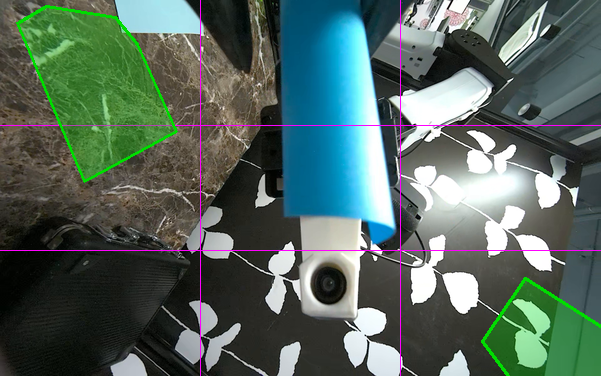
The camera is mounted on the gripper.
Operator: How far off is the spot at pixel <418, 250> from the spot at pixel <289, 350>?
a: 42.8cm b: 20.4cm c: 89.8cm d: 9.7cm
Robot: a: 42.8cm
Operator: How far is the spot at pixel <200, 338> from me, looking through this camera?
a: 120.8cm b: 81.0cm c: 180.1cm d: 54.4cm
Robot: d: 54.4cm
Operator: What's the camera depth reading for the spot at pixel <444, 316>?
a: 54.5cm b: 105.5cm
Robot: a: 54.5cm
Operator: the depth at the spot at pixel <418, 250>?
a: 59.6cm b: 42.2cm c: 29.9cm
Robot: a: 59.6cm
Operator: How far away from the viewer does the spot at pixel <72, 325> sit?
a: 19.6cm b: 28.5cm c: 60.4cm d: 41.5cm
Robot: b: 28.5cm
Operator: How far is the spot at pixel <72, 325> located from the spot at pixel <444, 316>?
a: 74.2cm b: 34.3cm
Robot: a: 74.2cm
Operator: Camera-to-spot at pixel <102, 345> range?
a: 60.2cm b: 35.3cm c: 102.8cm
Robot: b: 35.3cm
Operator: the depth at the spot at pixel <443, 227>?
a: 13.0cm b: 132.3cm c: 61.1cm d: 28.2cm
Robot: c: 61.1cm
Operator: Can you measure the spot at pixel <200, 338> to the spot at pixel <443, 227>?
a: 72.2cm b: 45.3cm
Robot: a: 72.2cm
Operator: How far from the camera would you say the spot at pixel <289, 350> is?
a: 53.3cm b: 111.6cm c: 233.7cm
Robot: a: 53.3cm
